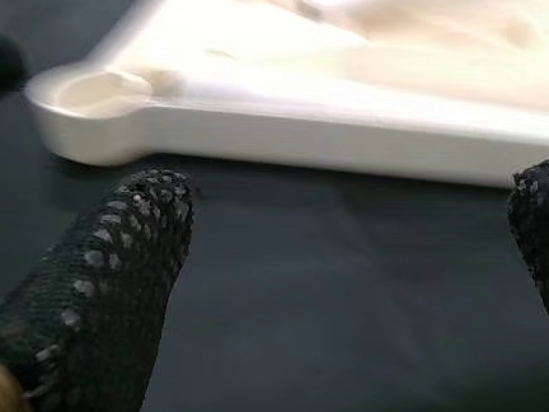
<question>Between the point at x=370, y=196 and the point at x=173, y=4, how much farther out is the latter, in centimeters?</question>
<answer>12.7</answer>
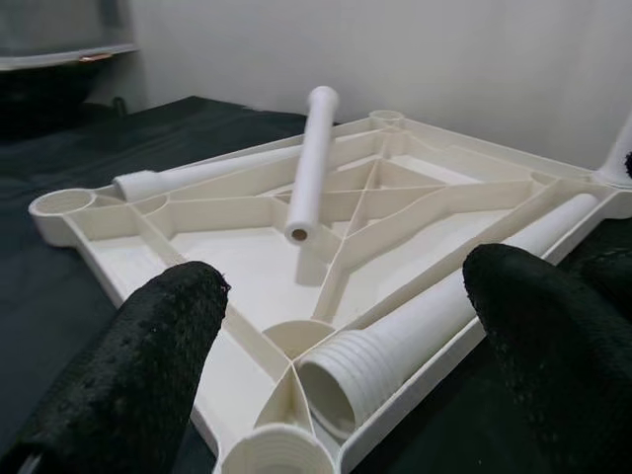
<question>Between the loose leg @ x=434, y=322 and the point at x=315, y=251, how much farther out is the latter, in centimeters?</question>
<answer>10.3</answer>
